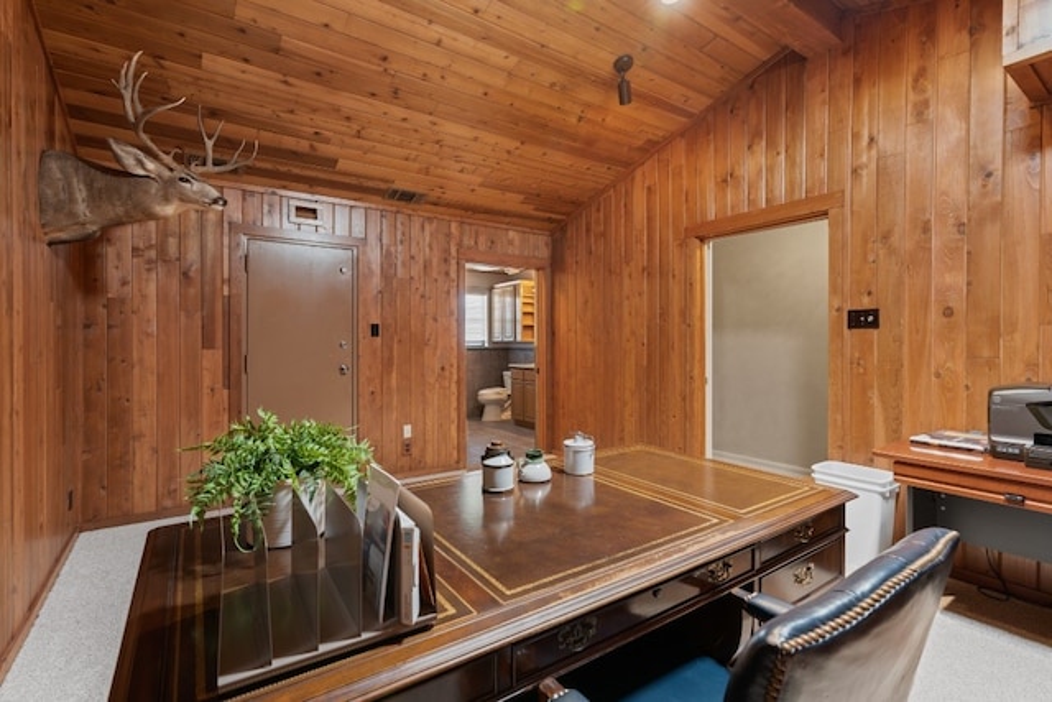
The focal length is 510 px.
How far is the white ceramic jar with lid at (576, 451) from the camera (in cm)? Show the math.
Opposite edges: (578, 431), (578, 476)
Actual size: about 16.5 cm
Apparent size = 476 - 431 = 45 px
Depth = focal length * actual size / apparent size = 510 * 16.5 / 45 = 187.0 cm
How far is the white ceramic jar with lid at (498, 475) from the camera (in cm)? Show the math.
Opposite edges: (498, 454), (498, 493)
Actual size: about 12.4 cm
Apparent size = 493 - 454 = 39 px
Depth = focal length * actual size / apparent size = 510 * 12.4 / 39 = 162.2 cm
